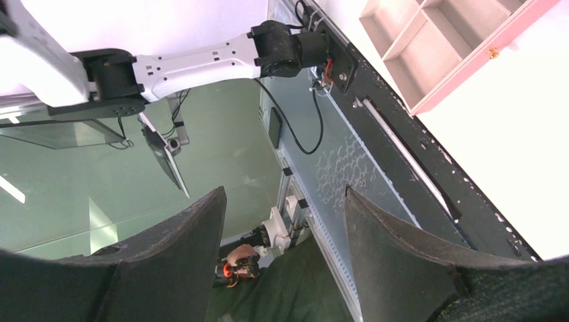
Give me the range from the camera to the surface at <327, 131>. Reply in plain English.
Along the camera's viewing axis, the surface at <327, 131> is 63.7 cm out.
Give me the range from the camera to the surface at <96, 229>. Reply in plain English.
Along the camera's viewing axis, the surface at <96, 229> is 160.1 cm out.
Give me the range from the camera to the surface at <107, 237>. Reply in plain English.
Along the camera's viewing axis, the surface at <107, 237> is 165.4 cm out.
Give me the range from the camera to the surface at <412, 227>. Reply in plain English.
Along the camera's viewing axis, the surface at <412, 227> is 9.4 cm out.
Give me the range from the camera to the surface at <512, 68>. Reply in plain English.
Along the camera's viewing axis, the surface at <512, 68> is 26.8 cm out.
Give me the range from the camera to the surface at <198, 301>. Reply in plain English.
Along the camera's viewing axis, the surface at <198, 301> is 10.1 cm out.
